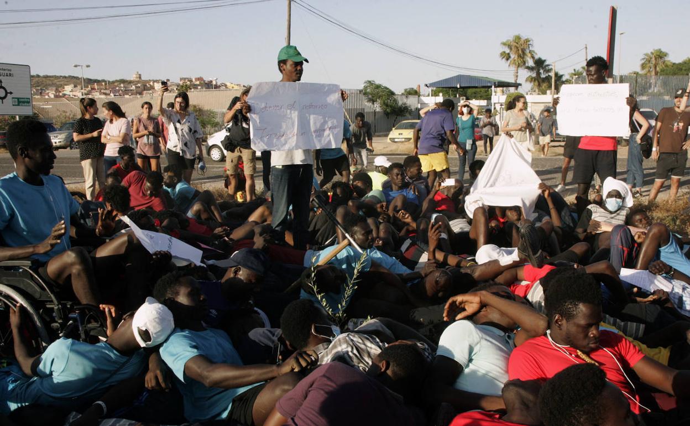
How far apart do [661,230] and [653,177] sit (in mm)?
9653

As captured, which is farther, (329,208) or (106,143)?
(106,143)

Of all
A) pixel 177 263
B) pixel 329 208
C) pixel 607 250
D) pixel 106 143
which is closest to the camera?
pixel 177 263

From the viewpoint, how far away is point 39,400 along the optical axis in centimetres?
346

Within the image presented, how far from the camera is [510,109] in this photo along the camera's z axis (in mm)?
11156

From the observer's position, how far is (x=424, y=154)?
9891 millimetres

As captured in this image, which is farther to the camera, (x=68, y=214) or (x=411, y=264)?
(x=411, y=264)

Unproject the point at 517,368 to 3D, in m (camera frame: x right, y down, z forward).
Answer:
(0.94, 0.85, 3.19)

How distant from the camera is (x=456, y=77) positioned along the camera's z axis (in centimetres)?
3978

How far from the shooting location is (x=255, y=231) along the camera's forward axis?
245 inches

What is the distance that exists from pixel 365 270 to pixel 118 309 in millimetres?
2044

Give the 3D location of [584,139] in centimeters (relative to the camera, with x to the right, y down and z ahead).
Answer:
(326, -101, 798)

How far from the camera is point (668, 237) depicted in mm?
5410

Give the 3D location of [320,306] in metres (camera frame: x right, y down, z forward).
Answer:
(-0.16, 0.60, 3.72)

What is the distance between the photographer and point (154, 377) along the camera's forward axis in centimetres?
338

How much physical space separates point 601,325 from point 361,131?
11.0 meters

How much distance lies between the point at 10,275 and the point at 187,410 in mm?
1582

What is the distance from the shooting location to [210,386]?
3.30m

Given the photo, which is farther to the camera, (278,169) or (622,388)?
(278,169)

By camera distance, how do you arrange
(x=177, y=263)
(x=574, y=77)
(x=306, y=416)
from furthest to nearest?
(x=574, y=77), (x=177, y=263), (x=306, y=416)

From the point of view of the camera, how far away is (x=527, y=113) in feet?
49.5

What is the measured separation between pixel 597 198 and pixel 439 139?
3414 mm

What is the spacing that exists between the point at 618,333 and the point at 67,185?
13.3 m
